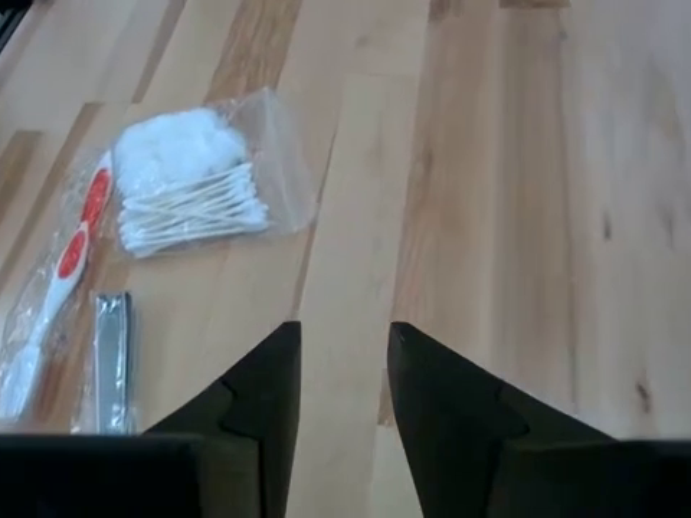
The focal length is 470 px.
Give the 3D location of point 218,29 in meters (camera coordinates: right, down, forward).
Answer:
(-0.090, -0.161, 0.320)

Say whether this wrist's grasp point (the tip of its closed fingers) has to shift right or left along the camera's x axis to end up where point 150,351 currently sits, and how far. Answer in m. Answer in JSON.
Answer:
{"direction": "left", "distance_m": 0.094}

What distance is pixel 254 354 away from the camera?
0.276 feet

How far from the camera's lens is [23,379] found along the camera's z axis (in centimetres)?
20.5

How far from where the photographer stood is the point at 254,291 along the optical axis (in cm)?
22.7

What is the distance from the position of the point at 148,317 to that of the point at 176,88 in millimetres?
159

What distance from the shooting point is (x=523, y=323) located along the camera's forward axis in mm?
210

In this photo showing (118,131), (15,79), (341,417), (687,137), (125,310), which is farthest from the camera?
(15,79)

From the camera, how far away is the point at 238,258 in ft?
0.77

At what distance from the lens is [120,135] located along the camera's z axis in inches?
11.16

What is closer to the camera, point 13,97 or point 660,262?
point 660,262

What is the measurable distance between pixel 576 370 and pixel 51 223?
279 mm

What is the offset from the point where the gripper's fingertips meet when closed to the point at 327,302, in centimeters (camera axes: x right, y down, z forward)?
(-0.9, 0.2, 11.1)

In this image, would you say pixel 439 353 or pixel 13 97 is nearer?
pixel 439 353

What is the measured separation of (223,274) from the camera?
0.761ft

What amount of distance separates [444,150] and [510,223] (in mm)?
54

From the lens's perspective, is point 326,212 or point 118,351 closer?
point 118,351

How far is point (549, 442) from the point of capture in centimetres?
5.8

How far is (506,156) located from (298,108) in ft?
0.39

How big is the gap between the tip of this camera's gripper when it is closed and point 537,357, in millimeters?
125

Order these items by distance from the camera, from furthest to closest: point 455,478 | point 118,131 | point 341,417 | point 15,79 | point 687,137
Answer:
point 15,79, point 118,131, point 687,137, point 341,417, point 455,478

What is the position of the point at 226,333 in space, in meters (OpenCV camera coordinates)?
(-0.057, 0.035, 0.218)

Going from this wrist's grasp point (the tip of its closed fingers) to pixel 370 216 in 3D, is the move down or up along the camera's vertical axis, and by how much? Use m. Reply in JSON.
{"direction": "up", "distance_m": 0.041}

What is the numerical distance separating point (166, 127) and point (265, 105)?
6.0 centimetres

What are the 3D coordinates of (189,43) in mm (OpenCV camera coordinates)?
(-109, -150, 316)

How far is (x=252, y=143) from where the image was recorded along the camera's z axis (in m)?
0.27

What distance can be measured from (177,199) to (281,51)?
129 millimetres
